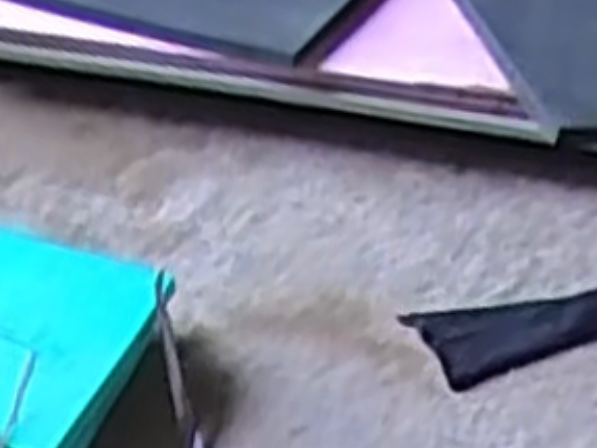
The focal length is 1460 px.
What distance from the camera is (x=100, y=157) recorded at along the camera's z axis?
1.038 meters

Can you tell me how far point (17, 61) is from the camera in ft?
3.275

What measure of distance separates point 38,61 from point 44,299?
272 millimetres

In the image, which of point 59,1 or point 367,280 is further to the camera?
point 59,1

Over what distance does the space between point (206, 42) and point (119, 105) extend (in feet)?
0.268

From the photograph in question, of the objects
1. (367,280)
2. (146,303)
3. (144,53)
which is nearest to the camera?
(146,303)

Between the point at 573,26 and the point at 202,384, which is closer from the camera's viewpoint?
the point at 202,384

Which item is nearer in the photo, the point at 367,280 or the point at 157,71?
the point at 367,280

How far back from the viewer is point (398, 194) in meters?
0.960

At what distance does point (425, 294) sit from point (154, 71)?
250mm

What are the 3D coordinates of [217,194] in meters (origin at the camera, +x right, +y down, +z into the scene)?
(-0.053, -0.019, 0.962)

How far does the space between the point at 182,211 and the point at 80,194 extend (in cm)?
6.9

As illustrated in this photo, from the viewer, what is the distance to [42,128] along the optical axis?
102.7 cm

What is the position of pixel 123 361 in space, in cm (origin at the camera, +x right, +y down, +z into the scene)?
(-9.1, 7.1, 75.3)

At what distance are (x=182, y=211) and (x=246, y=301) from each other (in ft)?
0.363

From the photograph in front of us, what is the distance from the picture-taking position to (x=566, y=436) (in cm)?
79.0

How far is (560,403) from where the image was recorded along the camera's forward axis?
0.812m

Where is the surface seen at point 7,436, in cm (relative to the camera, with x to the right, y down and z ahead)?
(-14.0, 10.2, 69.0)

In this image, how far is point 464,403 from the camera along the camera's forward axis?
2.629ft

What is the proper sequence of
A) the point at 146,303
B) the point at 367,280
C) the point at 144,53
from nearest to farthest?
the point at 146,303
the point at 367,280
the point at 144,53

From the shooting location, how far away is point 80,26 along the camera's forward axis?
97.6cm

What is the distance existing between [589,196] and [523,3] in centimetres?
14.0

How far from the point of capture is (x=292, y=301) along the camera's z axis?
85.6 cm
